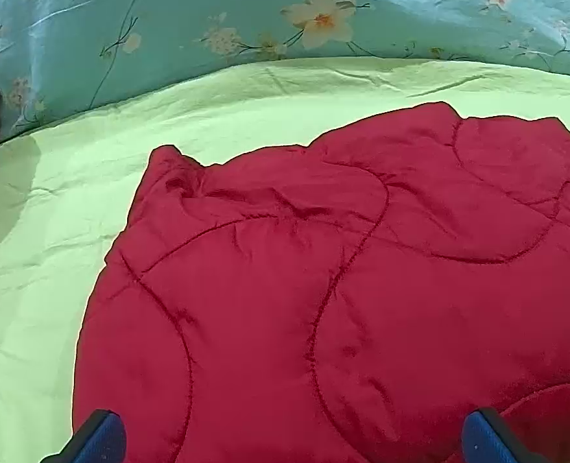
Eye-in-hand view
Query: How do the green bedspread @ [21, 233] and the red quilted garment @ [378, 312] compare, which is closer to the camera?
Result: red quilted garment
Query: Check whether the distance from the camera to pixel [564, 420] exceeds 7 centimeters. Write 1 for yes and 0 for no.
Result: 1
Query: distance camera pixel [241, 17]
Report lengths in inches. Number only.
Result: 21
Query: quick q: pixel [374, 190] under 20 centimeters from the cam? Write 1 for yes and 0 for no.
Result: 0
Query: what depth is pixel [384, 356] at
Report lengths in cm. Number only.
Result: 17
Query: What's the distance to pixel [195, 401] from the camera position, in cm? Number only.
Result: 17
